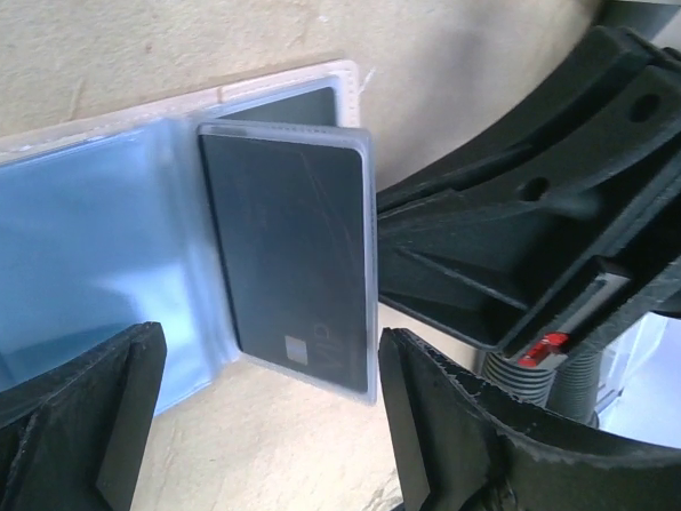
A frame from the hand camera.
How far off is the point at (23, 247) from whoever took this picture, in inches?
~5.0 inches
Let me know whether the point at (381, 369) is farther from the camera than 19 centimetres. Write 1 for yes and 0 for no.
0
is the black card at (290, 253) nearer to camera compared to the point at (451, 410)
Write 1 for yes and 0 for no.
0
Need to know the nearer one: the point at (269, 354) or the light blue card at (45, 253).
the light blue card at (45, 253)
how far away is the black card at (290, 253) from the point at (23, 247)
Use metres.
~0.076 metres
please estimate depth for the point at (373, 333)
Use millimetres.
~153 millimetres
